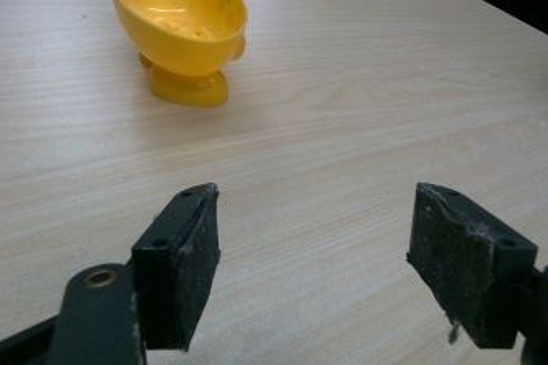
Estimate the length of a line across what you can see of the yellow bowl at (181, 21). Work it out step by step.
True size: about 5.8 cm
Edges: (137, 45), (243, 45)
Apparent size = 243 - 137 = 106 px
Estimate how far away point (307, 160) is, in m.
0.219
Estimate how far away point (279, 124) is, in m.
0.238
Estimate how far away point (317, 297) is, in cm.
15.5
